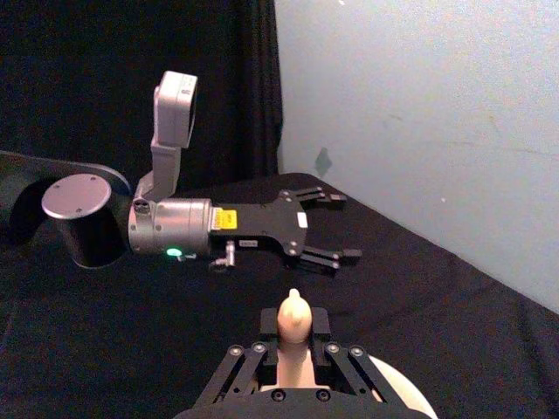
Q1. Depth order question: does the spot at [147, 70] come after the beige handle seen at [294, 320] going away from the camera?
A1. Yes.

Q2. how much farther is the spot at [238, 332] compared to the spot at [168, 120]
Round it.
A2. ~6 inches.

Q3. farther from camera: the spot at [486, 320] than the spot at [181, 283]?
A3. No.

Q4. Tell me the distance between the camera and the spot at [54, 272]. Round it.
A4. ~19 inches.

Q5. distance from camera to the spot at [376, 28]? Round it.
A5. ~23 inches.

